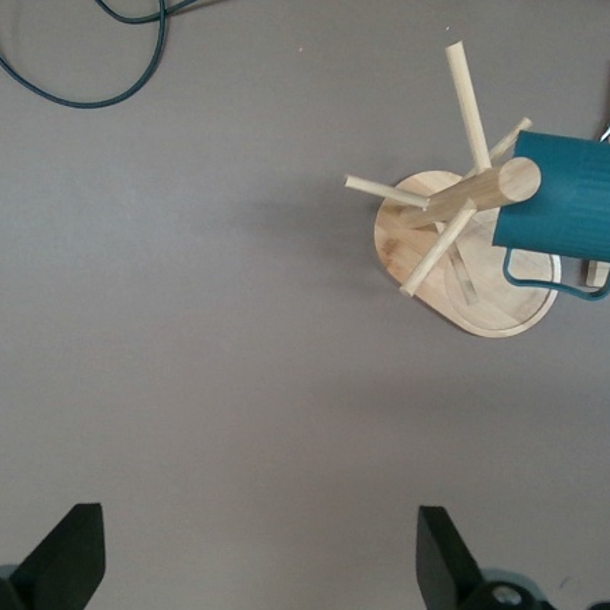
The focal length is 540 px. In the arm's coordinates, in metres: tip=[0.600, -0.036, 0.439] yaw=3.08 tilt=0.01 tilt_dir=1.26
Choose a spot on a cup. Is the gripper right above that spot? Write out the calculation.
Cup: at (585, 198)
Spot straight below the gripper: (286, 352)
Error right in the image ≈ 0.197 m
Error up in the image ≈ 0.128 m
Image right, in the arm's axes = (cos(yaw), sin(yaw)) = (cos(3.08), sin(3.08)) = (-0.998, 0.062)
Image up, in the arm's axes = (-sin(yaw), cos(yaw)) = (-0.062, -0.998)
Move = error right × image right + error up × image up = 0.197 × (-0.998, 0.062) + 0.128 × (-0.062, -0.998) = (-0.205, -0.116) m
Goal = tip + move = (0.600, -0.036) + (-0.205, -0.116) = (0.395, -0.152) m
Distance to move = √((-0.205)² + (-0.116)²) = 0.236 m
Lined up (within 0.02 m)? 0.236 ≥ 0.02, so no
